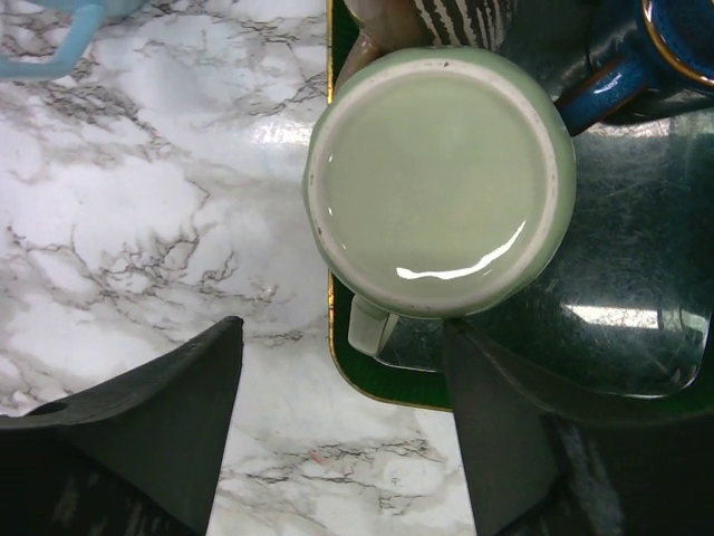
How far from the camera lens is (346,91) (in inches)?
4.78

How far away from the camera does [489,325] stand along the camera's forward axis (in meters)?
0.219

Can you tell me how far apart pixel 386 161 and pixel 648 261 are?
0.143 metres

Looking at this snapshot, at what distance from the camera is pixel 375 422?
0.254 metres

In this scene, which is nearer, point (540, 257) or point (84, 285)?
point (540, 257)

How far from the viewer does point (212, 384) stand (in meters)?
0.118

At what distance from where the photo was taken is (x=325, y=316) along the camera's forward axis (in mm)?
246

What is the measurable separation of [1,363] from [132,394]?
33.6 centimetres

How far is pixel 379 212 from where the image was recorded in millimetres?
127

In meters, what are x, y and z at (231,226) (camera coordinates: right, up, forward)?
(-0.073, 0.025, 0.248)

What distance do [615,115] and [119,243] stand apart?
277 mm

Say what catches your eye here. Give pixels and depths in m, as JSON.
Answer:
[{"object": "pale green mug", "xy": [441, 180], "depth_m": 0.121}, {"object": "dark green tray", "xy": [625, 336], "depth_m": 0.203}]

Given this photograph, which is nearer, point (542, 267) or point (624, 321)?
point (542, 267)

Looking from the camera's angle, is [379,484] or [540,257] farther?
[379,484]

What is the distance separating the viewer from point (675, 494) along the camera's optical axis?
0.148 feet

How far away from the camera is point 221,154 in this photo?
240 mm

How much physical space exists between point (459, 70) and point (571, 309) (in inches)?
5.48

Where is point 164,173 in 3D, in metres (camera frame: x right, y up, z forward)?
(-0.113, 0.056, 0.252)
